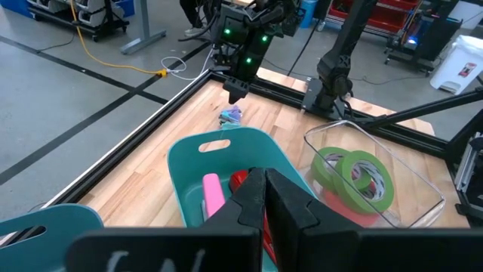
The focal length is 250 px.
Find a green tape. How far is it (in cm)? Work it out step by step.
Pixel: (358, 157)
Edges: (344, 157), (383, 210)
Span in pixels = √((383 − 344)² + (210 − 157)²) = 66 px
Actual span ≈ 11.8 cm
Distance = focal length × actual span ÷ span in pixels = 250 × 11.8 ÷ 66 = 44.7 cm
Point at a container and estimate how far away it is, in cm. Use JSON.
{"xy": [398, 211], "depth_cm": 51.7}
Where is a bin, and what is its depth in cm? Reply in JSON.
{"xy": [462, 66], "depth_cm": 294.5}
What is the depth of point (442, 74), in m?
3.11
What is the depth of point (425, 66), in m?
3.43
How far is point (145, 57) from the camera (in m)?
2.58
